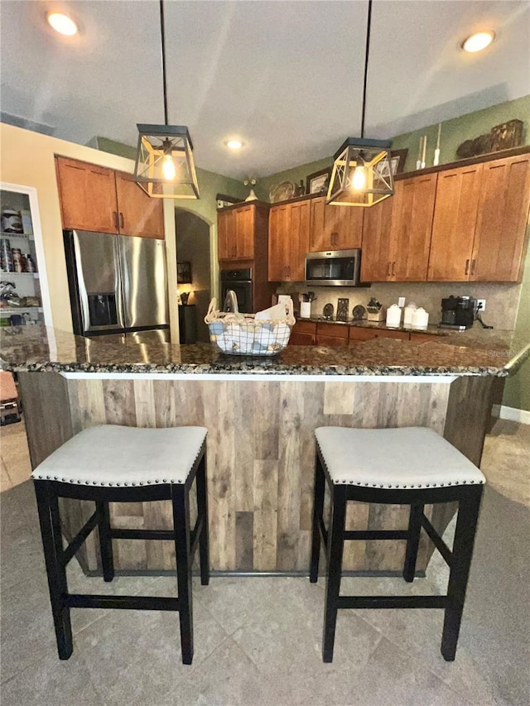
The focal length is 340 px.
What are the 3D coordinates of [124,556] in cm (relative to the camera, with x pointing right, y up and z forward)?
(-63, -91, 152)

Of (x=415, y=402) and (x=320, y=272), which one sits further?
(x=320, y=272)

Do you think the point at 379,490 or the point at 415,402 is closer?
the point at 379,490

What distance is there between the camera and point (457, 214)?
10.5 ft

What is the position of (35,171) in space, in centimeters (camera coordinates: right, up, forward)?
(-209, 165, 308)

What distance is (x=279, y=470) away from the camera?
1.45 meters

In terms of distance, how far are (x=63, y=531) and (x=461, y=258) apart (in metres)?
3.70

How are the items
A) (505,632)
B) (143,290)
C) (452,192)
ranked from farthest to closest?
(143,290) > (452,192) > (505,632)

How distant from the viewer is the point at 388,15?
2121 millimetres

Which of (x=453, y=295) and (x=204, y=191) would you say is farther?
(x=204, y=191)

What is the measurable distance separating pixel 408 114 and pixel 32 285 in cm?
410

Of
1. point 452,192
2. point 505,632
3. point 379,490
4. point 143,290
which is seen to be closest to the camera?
point 379,490

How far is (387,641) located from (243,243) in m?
4.56

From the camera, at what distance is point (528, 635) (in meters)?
1.29

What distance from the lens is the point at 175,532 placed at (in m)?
1.05

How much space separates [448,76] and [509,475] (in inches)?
123

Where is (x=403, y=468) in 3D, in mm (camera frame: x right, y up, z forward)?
(424, -352, 1038)

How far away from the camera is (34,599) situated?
1.43 metres

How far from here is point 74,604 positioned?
1.11m

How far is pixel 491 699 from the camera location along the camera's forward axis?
1085 mm

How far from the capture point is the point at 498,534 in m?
1.84

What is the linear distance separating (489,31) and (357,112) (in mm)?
1213

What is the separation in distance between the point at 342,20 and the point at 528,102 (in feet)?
6.51
